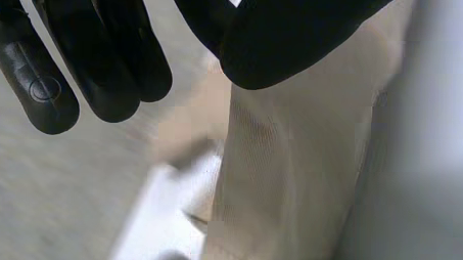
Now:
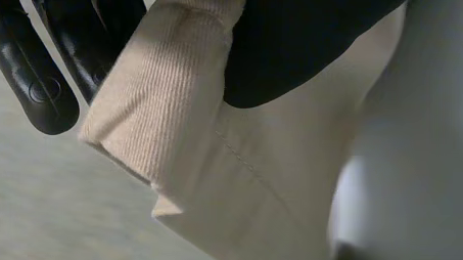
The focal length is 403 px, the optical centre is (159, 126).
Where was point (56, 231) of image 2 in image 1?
out of view
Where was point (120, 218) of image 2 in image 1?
out of view
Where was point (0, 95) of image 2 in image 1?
out of view
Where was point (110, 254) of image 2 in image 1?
out of view
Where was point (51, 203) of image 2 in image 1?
out of view
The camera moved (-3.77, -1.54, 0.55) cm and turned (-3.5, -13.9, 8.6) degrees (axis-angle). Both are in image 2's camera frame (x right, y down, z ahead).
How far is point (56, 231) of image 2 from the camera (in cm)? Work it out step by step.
Match in image 1: out of view, so can't triangulate
Estimated depth ~ 58.5 cm
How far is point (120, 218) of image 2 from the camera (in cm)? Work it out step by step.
Match in image 1: out of view, so can't triangulate
Estimated depth ~ 59.2 cm
